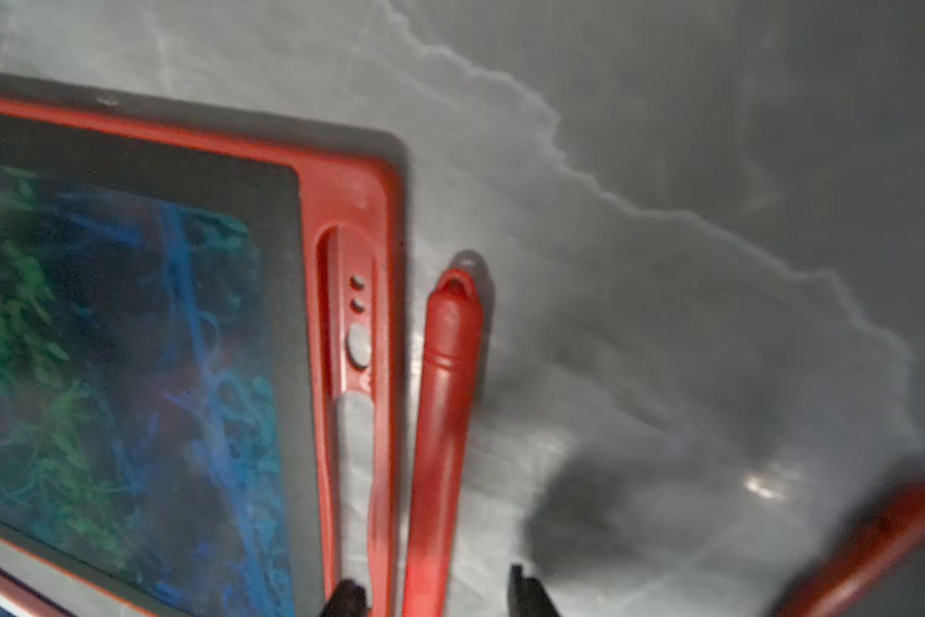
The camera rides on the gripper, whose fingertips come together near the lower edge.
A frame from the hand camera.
<question>Give the along-axis distance from the fingertip plane to the stylus near <453, 306>. (Unit: cm) Return JSON.</question>
<answer>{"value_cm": 0.8}</answer>
<question>camera image wise should i go up or down to be aiming at the stylus near <453, 306>
Return JSON.</question>
<answer>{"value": "up"}</answer>
